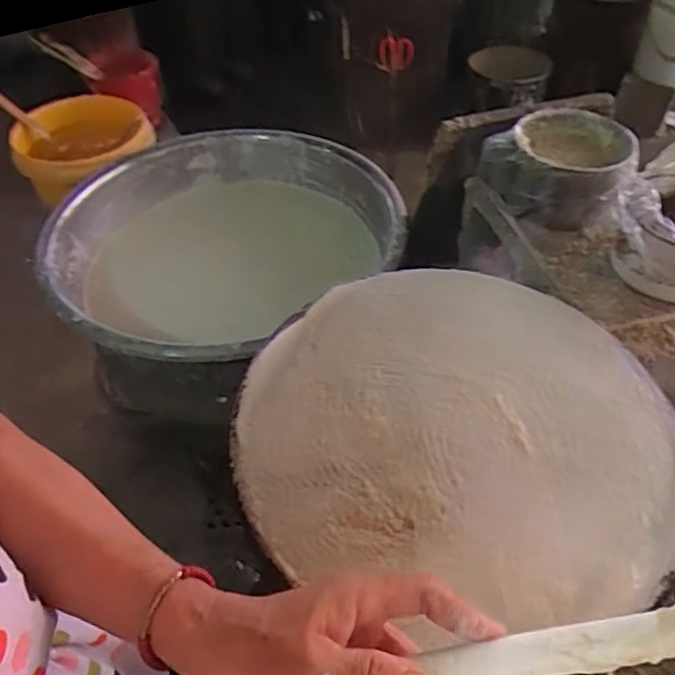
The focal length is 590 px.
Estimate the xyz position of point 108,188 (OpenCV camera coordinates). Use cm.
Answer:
(-39.8, -26.0, 102.4)

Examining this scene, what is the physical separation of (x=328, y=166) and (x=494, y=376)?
2.247ft

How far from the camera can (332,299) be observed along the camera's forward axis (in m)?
0.609

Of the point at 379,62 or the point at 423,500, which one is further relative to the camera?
the point at 379,62

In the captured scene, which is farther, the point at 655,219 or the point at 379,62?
the point at 379,62

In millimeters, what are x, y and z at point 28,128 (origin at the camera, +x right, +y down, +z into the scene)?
(-614, -416, 1168)

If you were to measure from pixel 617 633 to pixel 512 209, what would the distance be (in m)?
0.605

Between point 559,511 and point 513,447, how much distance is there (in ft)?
0.200

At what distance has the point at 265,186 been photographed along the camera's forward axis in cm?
116.7

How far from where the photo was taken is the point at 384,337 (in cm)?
57.7

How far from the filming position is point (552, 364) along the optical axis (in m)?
0.560

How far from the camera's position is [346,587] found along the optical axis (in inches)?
11.71

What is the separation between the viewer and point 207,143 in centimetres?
116.3

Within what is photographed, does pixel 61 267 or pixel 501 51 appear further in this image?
pixel 501 51

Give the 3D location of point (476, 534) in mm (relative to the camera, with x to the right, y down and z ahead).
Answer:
(106, 151, 450)

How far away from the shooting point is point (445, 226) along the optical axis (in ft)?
3.191

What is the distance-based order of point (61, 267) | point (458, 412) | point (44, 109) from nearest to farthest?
point (458, 412) < point (61, 267) < point (44, 109)

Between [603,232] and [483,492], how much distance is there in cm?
42.3

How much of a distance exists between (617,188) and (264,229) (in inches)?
26.19

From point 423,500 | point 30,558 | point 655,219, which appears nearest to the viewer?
point 30,558

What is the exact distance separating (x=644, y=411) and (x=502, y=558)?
0.203m

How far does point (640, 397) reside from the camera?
21.22 inches

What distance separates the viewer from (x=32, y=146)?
1188 millimetres
